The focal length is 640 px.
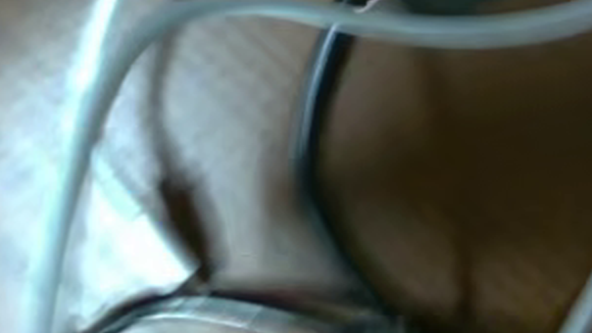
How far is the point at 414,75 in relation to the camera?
0.116 meters

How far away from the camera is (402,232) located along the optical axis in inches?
4.88

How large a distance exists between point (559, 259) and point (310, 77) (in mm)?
56

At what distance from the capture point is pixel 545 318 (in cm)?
12.5

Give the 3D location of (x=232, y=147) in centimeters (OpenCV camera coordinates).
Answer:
(-1.3, -0.4, 12.3)

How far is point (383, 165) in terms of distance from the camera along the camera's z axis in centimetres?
12.1

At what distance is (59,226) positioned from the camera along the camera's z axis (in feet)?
0.432

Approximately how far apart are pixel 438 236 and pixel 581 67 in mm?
38

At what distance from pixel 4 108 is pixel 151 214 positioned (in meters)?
0.038

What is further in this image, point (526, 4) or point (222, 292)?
point (222, 292)

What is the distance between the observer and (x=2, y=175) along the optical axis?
5.12 inches

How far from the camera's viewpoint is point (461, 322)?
12.7cm

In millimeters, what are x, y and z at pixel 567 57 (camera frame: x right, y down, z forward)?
(45, -18, 113)

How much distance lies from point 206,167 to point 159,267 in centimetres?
2.5

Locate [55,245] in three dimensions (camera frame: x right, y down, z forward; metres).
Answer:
(-0.052, 0.017, 0.133)

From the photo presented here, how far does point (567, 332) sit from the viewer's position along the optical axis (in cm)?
12.6

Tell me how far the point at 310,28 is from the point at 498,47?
32mm

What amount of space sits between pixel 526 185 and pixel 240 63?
0.056 metres

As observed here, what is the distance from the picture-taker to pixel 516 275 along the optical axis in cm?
12.4
